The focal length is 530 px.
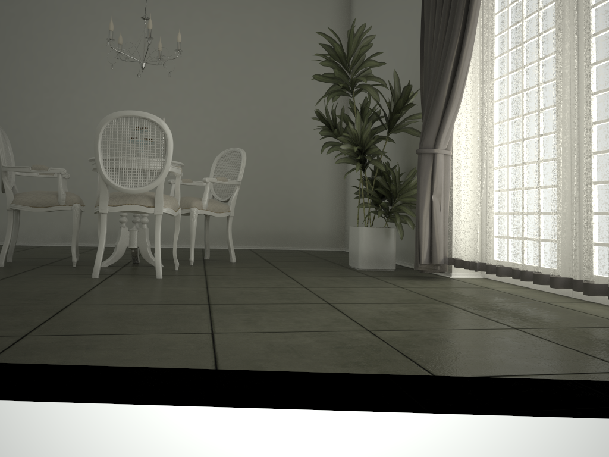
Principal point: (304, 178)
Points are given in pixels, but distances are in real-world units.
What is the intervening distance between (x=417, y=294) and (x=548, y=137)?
3.70 ft

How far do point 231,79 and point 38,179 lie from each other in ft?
8.59

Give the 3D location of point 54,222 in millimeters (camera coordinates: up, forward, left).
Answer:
(-522, 6232, 2968)

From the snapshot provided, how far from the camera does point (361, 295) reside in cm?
290

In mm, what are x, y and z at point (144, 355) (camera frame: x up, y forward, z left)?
(-522, 1553, 474)

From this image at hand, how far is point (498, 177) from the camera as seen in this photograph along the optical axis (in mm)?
3229

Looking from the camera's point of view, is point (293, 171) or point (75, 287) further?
point (293, 171)

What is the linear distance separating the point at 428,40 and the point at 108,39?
248cm

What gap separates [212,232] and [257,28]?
8.90 ft

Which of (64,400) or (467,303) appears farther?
(467,303)

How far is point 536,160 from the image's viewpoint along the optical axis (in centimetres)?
287

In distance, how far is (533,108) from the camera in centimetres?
299

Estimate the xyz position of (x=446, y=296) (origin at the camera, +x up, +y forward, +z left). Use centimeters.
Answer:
(-66, 297, -81)

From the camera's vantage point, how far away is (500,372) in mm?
1487

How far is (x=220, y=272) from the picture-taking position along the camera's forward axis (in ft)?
12.7

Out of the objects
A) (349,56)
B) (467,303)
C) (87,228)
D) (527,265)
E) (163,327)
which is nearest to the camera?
(163,327)

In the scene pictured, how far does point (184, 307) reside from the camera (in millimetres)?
2358

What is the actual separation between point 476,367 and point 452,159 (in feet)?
8.49

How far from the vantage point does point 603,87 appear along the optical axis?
2.48m

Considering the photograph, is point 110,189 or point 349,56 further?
point 110,189

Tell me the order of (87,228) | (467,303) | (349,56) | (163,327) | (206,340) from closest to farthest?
(206,340), (163,327), (467,303), (349,56), (87,228)

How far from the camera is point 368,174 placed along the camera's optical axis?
19.9 feet

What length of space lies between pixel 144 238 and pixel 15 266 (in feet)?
3.04
